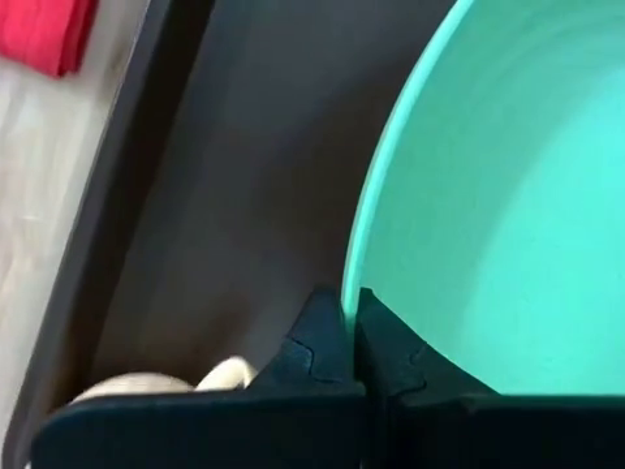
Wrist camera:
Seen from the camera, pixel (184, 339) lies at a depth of 8.2in.
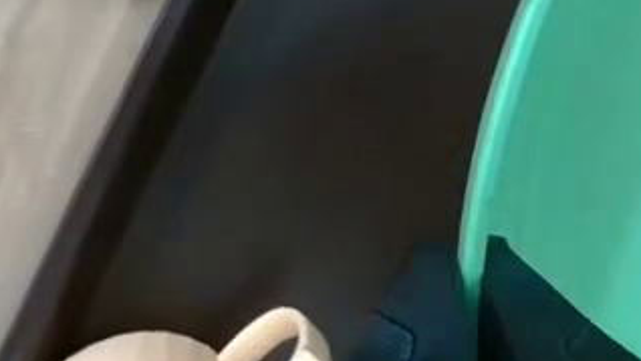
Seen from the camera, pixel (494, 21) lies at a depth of 11.1in.
